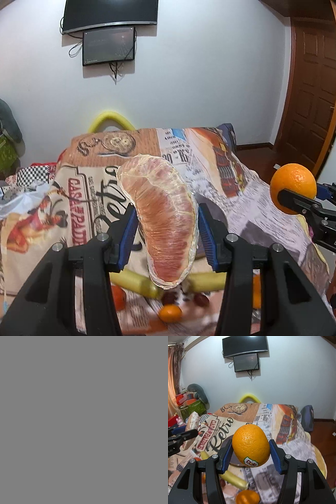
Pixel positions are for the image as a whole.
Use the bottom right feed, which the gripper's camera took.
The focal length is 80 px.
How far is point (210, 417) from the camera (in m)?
0.53
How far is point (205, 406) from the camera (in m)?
1.57
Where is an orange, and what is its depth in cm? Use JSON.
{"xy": [251, 445], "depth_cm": 8.8}
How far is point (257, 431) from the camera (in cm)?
10.0
